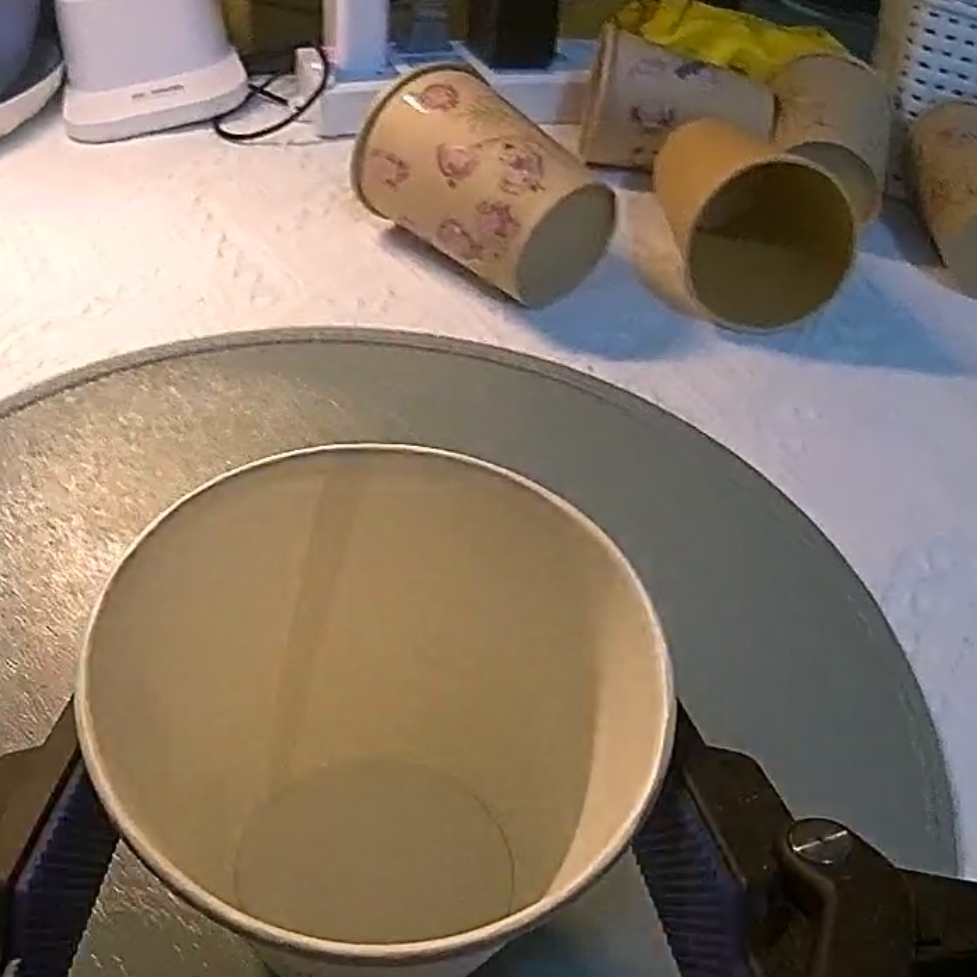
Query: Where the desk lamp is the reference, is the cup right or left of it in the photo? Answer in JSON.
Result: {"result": "right"}
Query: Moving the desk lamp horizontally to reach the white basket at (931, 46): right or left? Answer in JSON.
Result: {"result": "right"}
